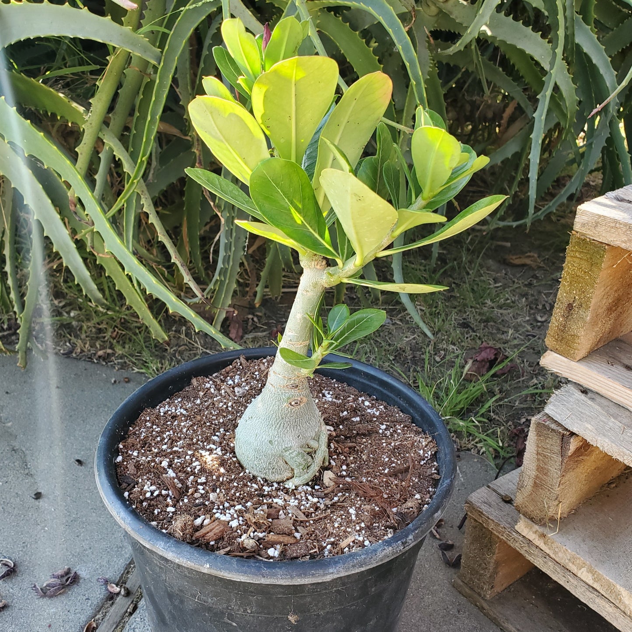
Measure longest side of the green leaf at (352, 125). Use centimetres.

9.6 centimeters

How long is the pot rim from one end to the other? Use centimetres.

27.6 centimeters

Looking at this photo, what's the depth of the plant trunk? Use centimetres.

75.6 centimeters

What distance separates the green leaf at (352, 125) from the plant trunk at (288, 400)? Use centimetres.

23.8 centimeters

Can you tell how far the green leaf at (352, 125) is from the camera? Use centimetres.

63.6 centimeters

